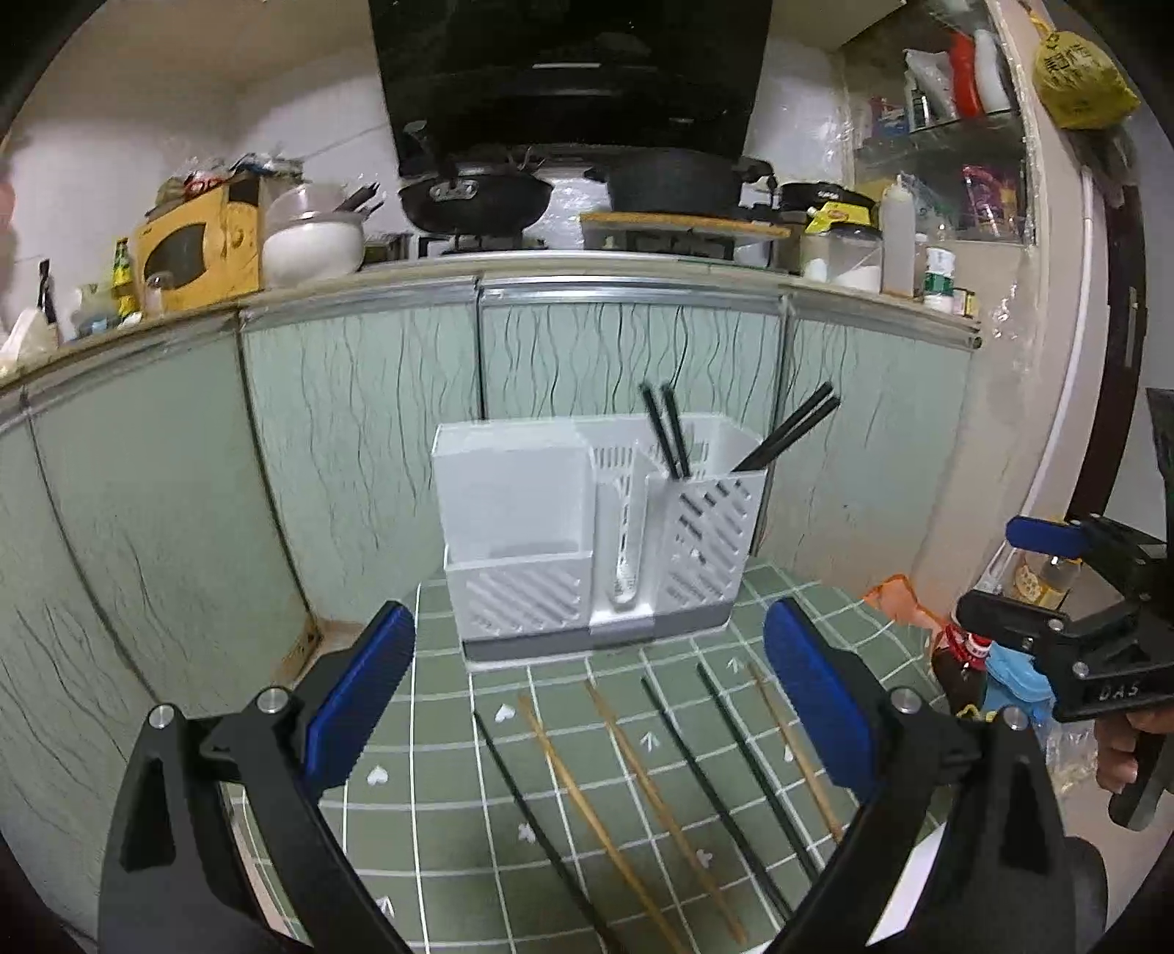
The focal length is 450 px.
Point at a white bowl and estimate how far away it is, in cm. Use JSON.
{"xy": [315, 249], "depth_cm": 54.1}
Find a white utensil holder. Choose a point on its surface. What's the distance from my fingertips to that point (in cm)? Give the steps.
Where the fingertips would meet: pixel (586, 603), depth ≈ 13.1 cm
White utensil holder: pixel (577, 544), depth ≈ 32.2 cm
Forward = object depth − fingertip depth = 32.2 − 13.1 = 19.1 cm
Right of the fingertips ≈ -0.7 cm
Down from the fingertips ≈ 0.7 cm
Straight-line distance = √(forward² + right² + down²) = √(19.1² + (-0.7)² + 0.7²) = 19.1 cm
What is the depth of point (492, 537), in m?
0.314
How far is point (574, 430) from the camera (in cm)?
32.7
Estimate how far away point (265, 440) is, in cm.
66.7
